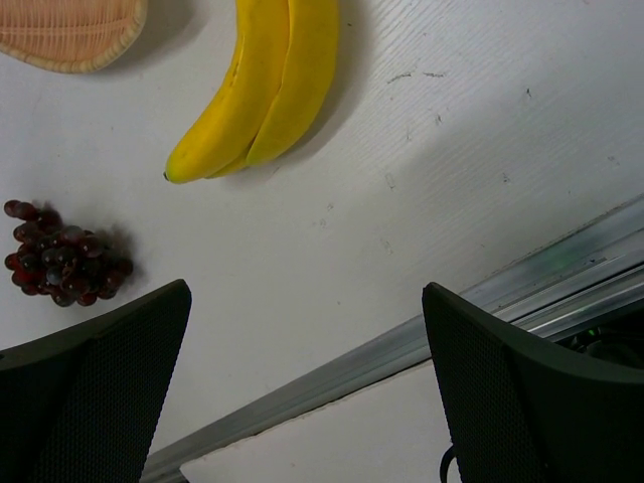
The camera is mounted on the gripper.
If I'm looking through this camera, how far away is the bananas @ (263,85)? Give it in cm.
22.0 centimeters
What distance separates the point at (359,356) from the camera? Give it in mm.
336 millimeters
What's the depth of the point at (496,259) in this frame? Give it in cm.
26.0 centimeters
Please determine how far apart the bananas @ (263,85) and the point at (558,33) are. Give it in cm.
16.1 centimeters
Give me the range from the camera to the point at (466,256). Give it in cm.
26.8 centimeters
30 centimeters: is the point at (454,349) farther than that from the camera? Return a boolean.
False
